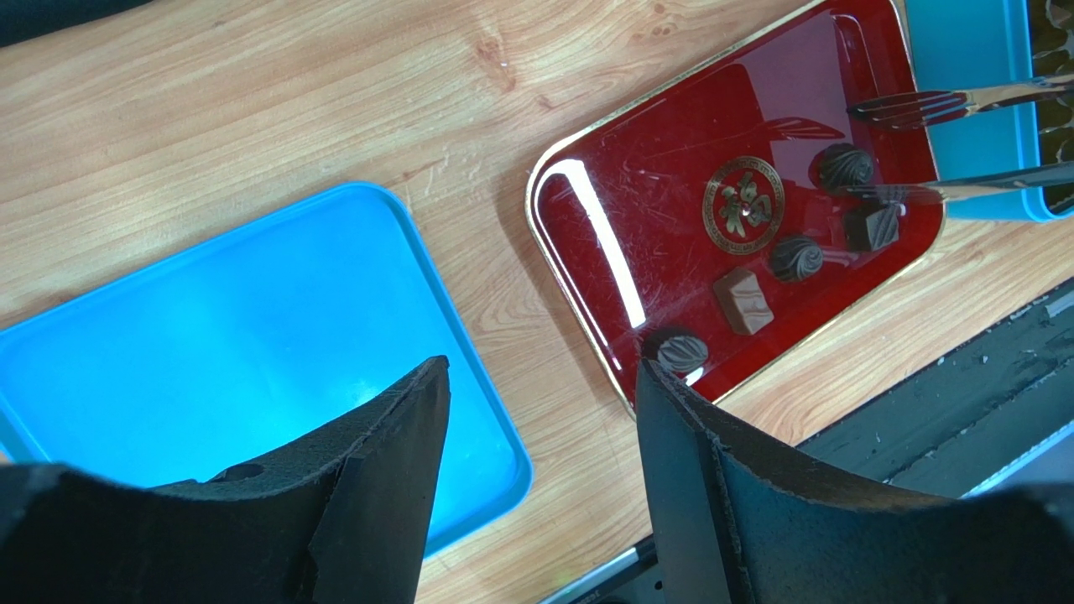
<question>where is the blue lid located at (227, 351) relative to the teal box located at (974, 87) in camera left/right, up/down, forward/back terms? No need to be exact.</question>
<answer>0.39 m left / 0.14 m down / 0.06 m back.</answer>
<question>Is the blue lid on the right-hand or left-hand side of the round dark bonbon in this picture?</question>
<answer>Left.</answer>
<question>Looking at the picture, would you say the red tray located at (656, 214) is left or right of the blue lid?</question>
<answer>Right.</answer>
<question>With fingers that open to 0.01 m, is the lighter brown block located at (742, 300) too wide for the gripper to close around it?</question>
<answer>Yes.</answer>
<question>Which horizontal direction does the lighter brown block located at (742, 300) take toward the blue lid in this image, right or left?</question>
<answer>Left.</answer>
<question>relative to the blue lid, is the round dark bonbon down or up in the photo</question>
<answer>Up.</answer>
